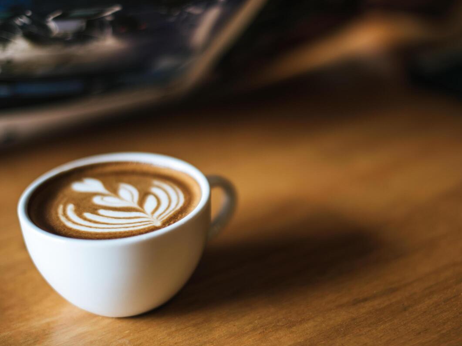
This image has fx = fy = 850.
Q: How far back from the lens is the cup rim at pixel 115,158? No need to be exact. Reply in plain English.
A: Close to 18 inches.
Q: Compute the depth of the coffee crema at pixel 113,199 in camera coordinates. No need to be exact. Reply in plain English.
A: Approximately 17 inches.
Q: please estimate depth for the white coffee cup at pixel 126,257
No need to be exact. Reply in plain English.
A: Around 15 inches.
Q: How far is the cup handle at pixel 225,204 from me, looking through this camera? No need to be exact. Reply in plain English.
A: Looks like 18 inches.
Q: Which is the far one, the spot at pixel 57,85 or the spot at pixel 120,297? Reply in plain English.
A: The spot at pixel 57,85 is more distant.
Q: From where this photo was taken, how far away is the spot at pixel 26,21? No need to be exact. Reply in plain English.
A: The depth is 18 inches.
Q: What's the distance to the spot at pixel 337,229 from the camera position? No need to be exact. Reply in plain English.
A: Looks like 19 inches.
